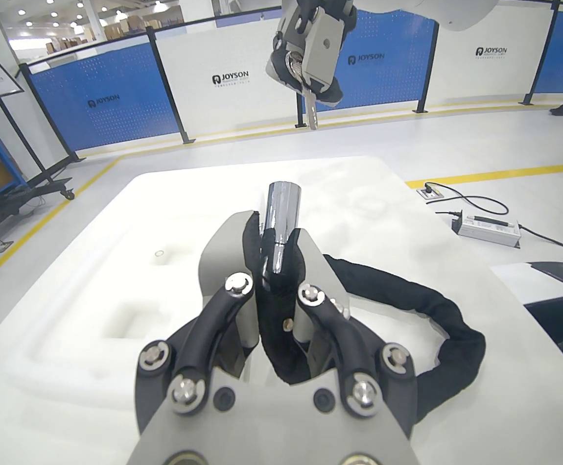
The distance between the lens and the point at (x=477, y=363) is 0.18 m.
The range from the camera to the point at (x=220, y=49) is 2.42 m.
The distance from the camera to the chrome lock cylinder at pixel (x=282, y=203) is 0.13 m.
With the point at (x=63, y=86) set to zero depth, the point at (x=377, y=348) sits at -2.38 m.
